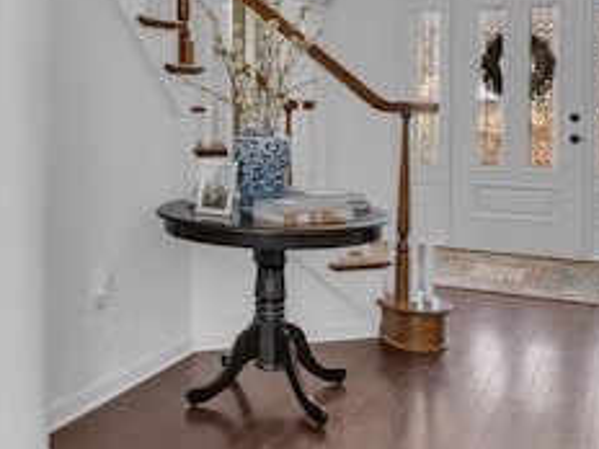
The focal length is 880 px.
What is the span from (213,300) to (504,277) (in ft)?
9.35

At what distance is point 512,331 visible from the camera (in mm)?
4955

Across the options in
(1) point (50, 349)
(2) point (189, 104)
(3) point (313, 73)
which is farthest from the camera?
(3) point (313, 73)

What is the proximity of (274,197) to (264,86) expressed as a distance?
0.42 meters

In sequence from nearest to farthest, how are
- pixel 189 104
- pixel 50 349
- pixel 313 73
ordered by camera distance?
pixel 50 349 < pixel 189 104 < pixel 313 73

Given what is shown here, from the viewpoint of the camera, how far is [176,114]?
12.5 feet

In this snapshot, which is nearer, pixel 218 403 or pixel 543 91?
pixel 218 403

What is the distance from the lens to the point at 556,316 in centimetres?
537

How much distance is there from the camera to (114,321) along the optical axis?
3.49 m

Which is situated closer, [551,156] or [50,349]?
[50,349]

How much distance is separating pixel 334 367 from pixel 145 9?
1.76 meters

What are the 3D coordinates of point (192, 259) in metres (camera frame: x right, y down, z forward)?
(-0.50, 0.16, 4.04)

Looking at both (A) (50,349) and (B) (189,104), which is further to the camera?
(B) (189,104)

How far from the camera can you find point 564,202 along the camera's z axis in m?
7.20

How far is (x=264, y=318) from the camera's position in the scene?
3.47 m

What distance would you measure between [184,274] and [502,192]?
3.99 m

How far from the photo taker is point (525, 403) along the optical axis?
12.5ft

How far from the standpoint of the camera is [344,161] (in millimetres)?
7798

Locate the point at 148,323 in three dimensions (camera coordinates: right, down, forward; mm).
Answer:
(-647, 418, 3736)

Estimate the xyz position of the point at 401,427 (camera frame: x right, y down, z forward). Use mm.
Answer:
(339, 719, 3440)

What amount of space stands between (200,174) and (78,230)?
0.50 metres

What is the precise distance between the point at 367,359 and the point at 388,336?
0.28 m

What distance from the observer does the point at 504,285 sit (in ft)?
20.1
